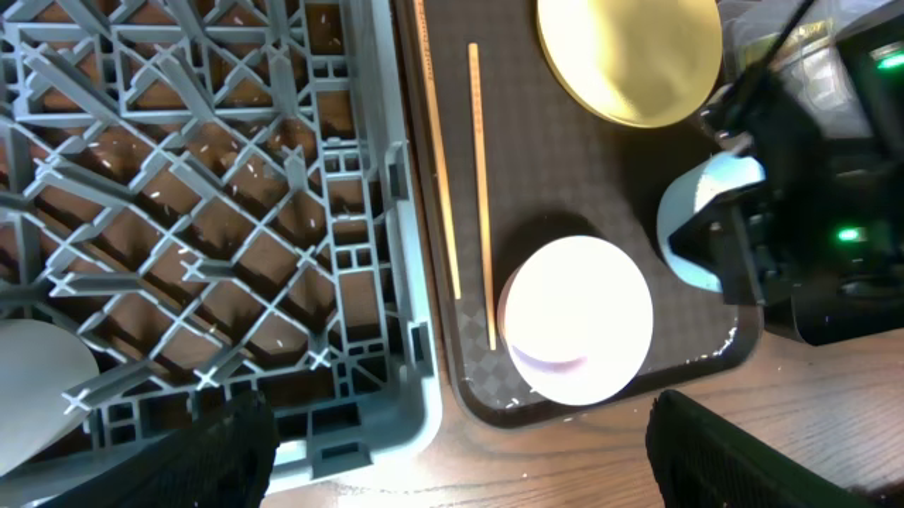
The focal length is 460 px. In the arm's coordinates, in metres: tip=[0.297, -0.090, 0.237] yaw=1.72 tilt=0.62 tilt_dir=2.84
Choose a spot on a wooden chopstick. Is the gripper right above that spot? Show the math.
Wooden chopstick: at (472, 47)
Where the gripper would land: (352, 332)
Gap right in the picture ≈ 0.086 m
Gap up in the picture ≈ 0.222 m
Picture right, in the arm's axes = (cos(yaw), sin(yaw)) = (cos(1.72), sin(1.72)) = (-0.149, 0.989)
Picture up, in the arm's axes = (-sin(yaw), cos(yaw)) = (-0.989, -0.149)
Move = gap right * picture right + gap up * picture up = 0.086 * (-0.149, 0.989) + 0.222 * (-0.989, -0.149) = (-0.232, 0.052) m
Goal = tip + move = (0.297, -0.090) + (-0.232, 0.052) = (0.065, -0.038) m
Length of the move = sqrt((-0.232)^2 + 0.052^2) = 0.238 m
Lined up (within 0.02 m)? 0.238 >= 0.02, so no
